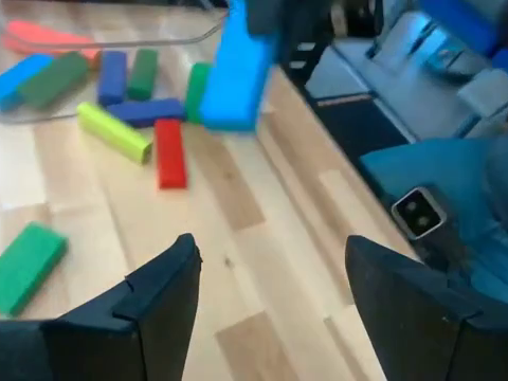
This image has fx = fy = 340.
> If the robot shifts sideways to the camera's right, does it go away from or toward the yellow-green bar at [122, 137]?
Away from.
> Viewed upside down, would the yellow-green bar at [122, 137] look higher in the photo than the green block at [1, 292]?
No.
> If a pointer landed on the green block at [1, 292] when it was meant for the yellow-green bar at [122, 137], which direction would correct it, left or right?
Right.
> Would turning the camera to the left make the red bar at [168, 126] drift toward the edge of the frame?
No.
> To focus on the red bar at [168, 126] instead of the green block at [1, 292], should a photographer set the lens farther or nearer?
Farther.
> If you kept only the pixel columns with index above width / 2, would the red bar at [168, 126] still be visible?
No.
